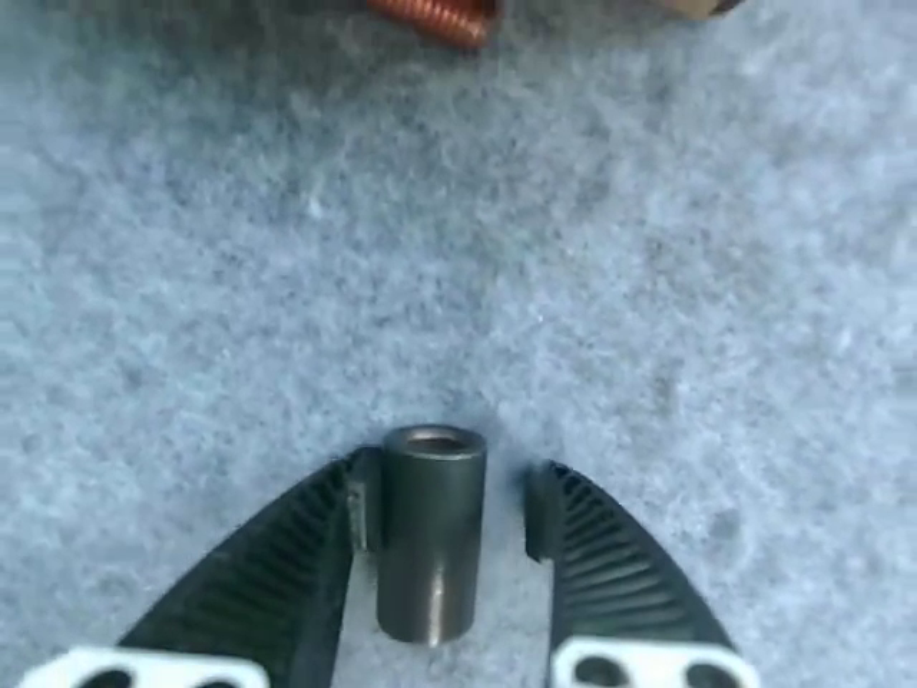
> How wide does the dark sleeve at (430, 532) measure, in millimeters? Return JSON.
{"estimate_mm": 17}
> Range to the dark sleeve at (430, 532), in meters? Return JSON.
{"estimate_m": 0.106}
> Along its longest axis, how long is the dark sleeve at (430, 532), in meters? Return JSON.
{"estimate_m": 0.037}
